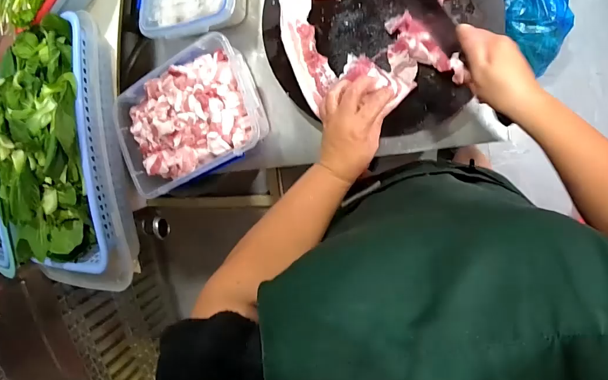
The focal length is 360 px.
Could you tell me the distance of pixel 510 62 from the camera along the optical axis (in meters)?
0.288

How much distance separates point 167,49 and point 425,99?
45.5 cm

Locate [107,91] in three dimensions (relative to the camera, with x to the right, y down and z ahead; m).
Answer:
(-0.359, -0.153, 0.552)

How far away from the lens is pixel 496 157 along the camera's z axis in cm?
107.4

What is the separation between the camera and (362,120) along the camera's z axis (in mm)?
411

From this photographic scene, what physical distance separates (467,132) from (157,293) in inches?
61.45

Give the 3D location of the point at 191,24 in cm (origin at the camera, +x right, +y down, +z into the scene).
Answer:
(-18.1, -23.5, 48.2)

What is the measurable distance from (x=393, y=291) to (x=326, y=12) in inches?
15.93

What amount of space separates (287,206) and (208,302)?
0.467 ft

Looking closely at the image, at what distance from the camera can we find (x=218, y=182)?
1397 millimetres

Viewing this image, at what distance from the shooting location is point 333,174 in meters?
0.436

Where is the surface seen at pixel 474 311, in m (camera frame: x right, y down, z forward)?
(0.093, 0.074, 0.182)

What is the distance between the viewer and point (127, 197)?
0.587 m

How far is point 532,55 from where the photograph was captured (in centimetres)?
84.9

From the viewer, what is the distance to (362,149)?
0.434m

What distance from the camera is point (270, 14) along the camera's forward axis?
47.8 cm

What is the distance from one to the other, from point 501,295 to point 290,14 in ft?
1.411
